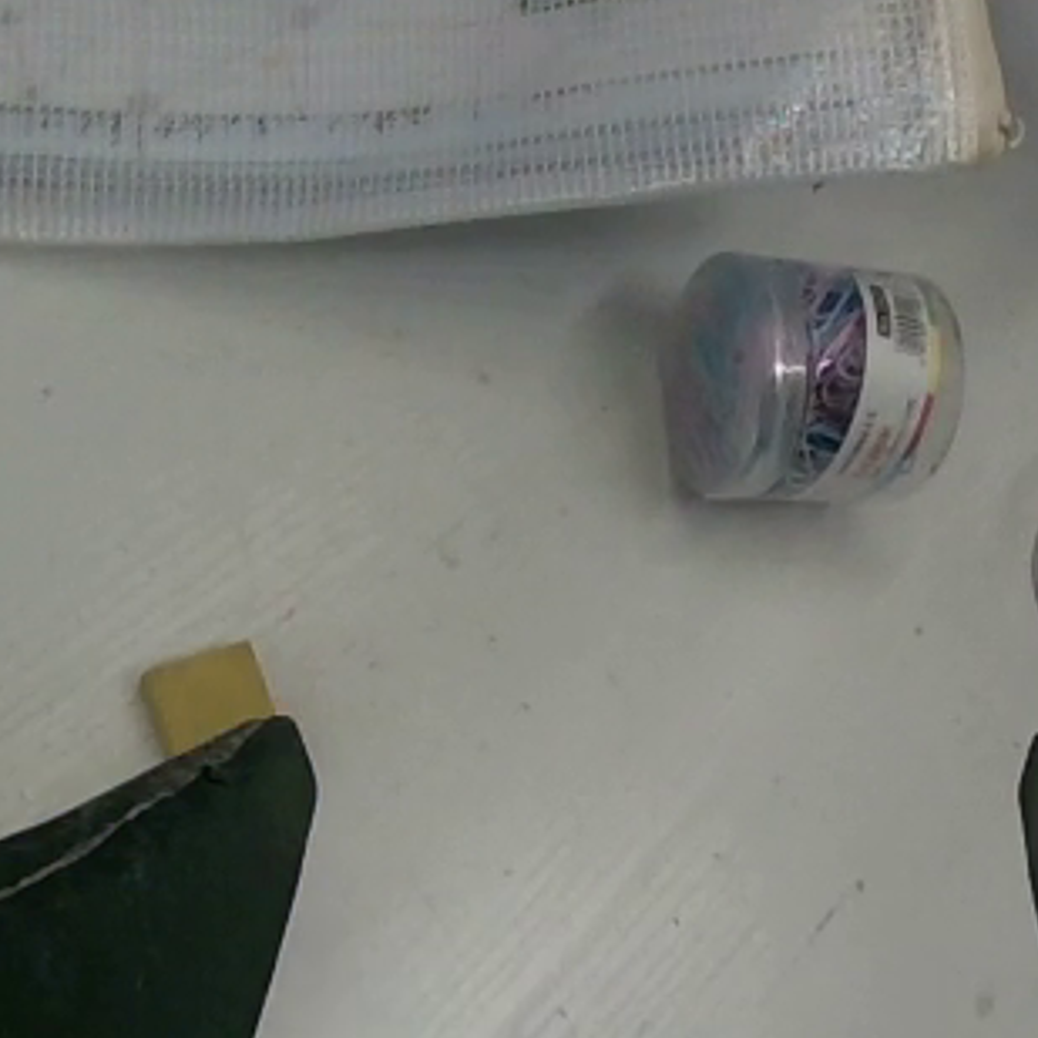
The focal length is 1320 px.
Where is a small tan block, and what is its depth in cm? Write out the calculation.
Position in the image: (206, 697)
Endpoints: (148, 717), (264, 675)
Apparent size = sqrt((264 - 148)^2 + (717 - 675)^2) = 123 px
Actual size: about 2.4 cm
Distance from the camera = focal length * actual size / apparent size = 1320 * 2.4 / 123 = 25.8 cm
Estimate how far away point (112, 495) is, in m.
0.278
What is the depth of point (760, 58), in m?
0.286
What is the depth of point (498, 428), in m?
0.323
